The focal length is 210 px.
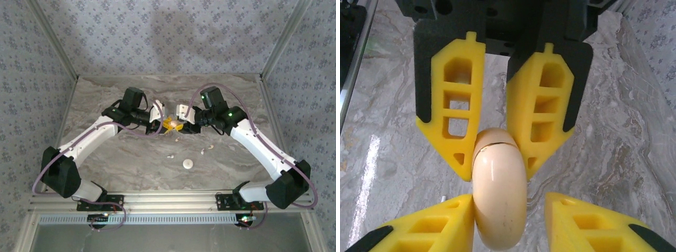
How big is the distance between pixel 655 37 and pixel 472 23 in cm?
71.3

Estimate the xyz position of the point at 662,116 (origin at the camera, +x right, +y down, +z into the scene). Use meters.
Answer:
(0.377, -0.023, 0.500)

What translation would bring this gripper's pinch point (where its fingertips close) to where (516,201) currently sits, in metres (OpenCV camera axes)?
(0.002, -0.007, -0.016)

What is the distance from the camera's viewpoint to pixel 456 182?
32.5 cm

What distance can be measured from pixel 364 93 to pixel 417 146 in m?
0.137

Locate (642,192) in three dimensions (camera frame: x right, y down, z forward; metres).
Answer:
(0.258, 0.128, 0.394)

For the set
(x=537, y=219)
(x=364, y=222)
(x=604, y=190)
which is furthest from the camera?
(x=604, y=190)

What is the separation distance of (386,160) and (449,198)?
115 mm

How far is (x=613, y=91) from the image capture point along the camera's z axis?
49.9 cm

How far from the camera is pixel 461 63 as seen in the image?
0.244 feet

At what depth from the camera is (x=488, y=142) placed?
83 mm

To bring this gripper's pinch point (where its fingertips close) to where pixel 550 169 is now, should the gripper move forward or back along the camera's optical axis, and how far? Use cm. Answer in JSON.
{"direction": "forward", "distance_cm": 27.7}

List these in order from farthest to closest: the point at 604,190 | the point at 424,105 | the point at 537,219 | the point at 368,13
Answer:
1. the point at 368,13
2. the point at 604,190
3. the point at 537,219
4. the point at 424,105

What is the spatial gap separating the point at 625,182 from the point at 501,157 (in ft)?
1.320

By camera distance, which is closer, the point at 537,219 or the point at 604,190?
the point at 537,219

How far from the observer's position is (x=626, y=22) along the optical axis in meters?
0.656

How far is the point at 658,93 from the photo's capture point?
535 mm

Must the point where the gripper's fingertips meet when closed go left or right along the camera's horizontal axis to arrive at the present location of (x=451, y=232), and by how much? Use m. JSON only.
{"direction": "left", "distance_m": 0.018}

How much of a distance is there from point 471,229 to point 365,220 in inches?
10.88

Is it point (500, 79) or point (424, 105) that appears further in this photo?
point (500, 79)

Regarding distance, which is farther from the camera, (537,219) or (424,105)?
(537,219)

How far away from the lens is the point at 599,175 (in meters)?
0.389

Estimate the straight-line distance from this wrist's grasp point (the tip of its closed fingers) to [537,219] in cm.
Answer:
26.5

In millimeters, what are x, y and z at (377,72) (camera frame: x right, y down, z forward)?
(-245, -99, 378)

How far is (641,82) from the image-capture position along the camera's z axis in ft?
1.768

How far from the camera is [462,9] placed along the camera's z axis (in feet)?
0.225

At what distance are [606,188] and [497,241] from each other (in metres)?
0.358
